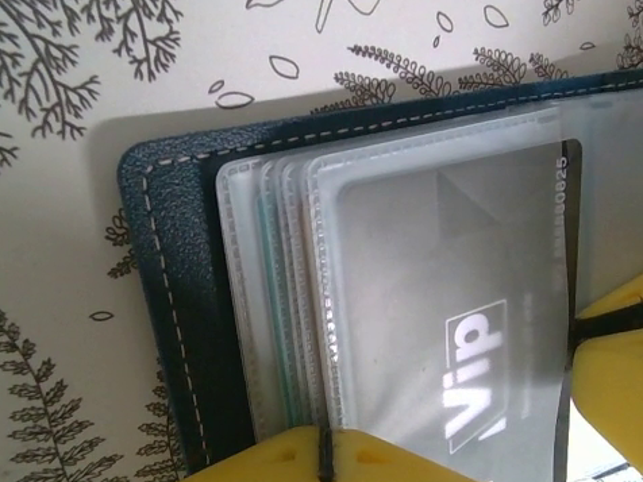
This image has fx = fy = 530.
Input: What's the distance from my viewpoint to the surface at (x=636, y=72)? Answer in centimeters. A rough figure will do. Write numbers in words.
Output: thirteen centimetres
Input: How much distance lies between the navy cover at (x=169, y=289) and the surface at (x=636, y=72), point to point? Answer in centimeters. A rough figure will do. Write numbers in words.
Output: twelve centimetres
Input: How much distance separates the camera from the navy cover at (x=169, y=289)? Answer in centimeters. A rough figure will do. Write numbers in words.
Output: eight centimetres
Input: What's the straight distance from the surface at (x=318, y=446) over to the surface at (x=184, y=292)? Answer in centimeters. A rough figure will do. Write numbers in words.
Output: three centimetres
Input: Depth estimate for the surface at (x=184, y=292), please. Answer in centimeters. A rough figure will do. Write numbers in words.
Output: eight centimetres
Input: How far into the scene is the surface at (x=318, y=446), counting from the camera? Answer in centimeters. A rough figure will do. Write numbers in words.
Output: eight centimetres
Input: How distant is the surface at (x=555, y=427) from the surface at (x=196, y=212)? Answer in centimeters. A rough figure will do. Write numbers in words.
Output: nine centimetres
